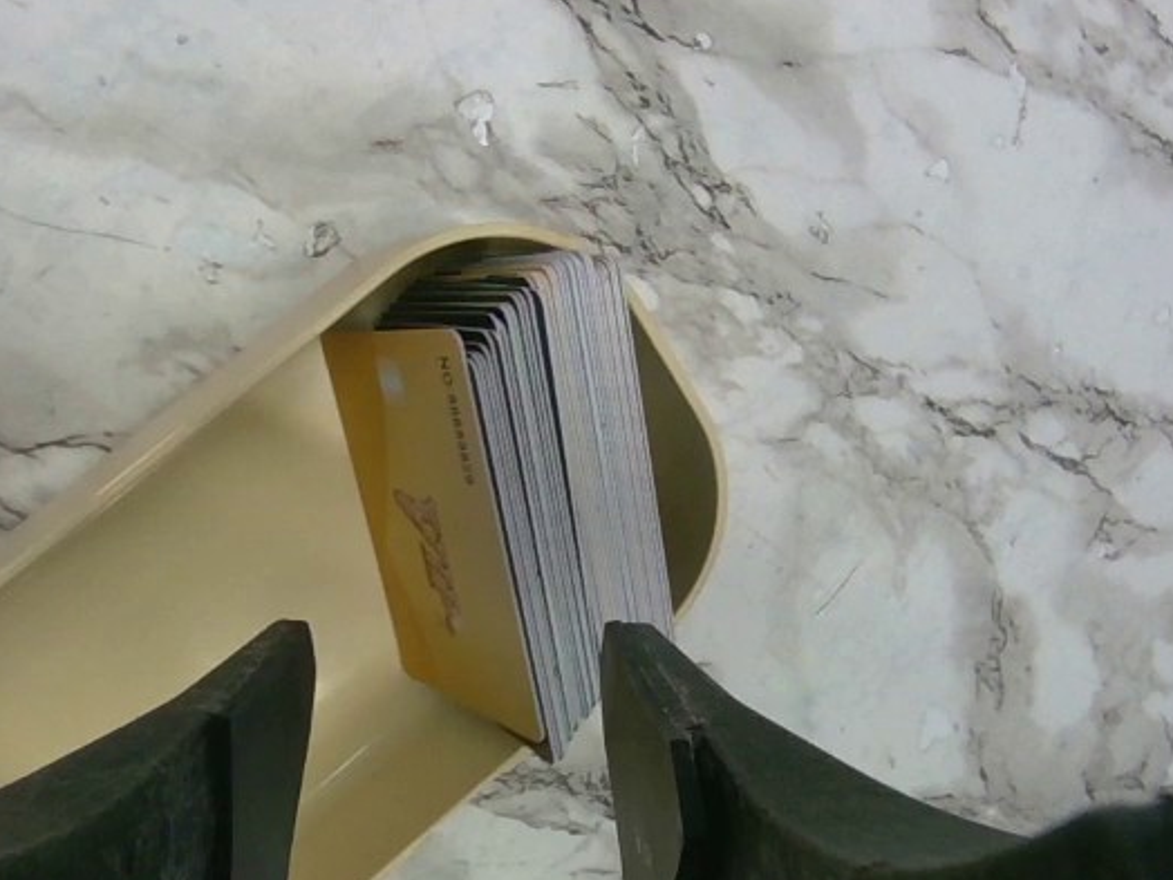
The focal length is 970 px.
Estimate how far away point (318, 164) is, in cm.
21.0
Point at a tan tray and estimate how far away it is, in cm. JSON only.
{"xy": [202, 540], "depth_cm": 22.1}
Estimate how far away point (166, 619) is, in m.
0.223
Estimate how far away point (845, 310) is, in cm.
26.4
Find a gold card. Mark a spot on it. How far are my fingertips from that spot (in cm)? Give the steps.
Where the fingertips would meet: at (459, 639), depth ≈ 14.9 cm
Gold card: at (401, 379), depth ≈ 19.6 cm
Ahead = object depth − fingertip depth = 19.6 − 14.9 = 4.7 cm
Right of the fingertips ≈ -1.4 cm
Down from the fingertips ≈ -4.6 cm
Total distance = √(ahead² + right² + down²) = √(4.7² + (-1.4)² + (-4.6)²) = 6.7 cm
